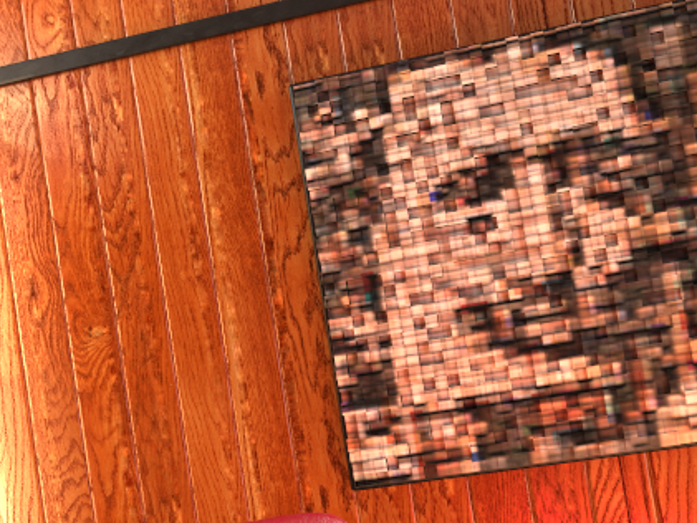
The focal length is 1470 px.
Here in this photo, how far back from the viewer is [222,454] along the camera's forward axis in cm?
318

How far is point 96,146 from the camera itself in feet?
10.8

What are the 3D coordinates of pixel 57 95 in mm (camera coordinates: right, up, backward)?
(-661, 380, -3309)

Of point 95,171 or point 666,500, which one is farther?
point 95,171

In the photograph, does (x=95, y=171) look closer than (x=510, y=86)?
No

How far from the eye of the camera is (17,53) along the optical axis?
333cm

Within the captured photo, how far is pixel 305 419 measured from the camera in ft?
10.3

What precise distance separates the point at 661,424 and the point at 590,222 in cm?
42

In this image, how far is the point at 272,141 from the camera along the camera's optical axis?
3.21 m

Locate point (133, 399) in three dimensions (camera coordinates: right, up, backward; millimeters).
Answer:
(-476, -306, -3222)

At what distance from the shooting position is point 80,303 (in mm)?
3262

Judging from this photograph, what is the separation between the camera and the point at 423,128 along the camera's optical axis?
3101 millimetres

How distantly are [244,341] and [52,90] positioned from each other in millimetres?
731

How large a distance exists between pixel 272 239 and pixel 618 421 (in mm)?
812

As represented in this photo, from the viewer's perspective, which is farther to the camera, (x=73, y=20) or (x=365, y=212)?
(x=73, y=20)

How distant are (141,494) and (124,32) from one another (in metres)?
1.04

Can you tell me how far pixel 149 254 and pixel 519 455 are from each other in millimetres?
912

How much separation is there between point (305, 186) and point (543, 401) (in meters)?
0.66

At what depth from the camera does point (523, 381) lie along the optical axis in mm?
3025

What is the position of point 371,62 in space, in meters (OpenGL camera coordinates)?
(0.05, 0.42, -3.19)

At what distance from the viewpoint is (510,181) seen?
3.06 m
